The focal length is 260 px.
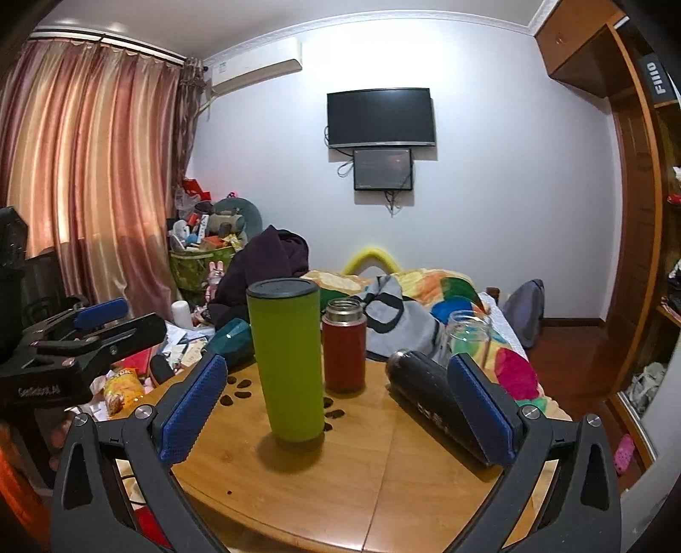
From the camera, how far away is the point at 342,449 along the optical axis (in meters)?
0.250

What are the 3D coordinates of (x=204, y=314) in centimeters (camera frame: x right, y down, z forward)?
(-57.6, 14.4, 106.7)

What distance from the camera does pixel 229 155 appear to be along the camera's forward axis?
6.493 feet

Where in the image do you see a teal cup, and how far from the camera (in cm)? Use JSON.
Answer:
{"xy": [227, 342], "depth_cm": 39.9}

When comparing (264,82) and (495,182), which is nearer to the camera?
(495,182)

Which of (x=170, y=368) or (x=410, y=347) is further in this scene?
(x=170, y=368)

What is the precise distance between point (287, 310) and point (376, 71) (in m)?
2.053

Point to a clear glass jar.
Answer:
(468, 335)

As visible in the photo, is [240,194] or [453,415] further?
[240,194]

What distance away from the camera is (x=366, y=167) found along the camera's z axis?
5.489ft

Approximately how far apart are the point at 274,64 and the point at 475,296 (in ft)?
6.983

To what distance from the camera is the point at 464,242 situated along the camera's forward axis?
66.34 inches

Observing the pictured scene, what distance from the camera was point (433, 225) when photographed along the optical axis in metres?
1.721

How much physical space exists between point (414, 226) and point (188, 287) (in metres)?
1.771

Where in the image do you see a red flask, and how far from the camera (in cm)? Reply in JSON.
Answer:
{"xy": [344, 346], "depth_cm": 34.0}

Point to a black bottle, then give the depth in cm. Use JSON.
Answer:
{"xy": [433, 403], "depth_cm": 26.4}

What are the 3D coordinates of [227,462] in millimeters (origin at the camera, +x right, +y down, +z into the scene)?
(-116, 195, 219)

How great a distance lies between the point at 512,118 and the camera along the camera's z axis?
129.1 centimetres

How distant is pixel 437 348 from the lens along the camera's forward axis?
610 millimetres

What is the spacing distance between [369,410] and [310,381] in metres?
0.133

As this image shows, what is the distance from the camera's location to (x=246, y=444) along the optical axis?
251 millimetres
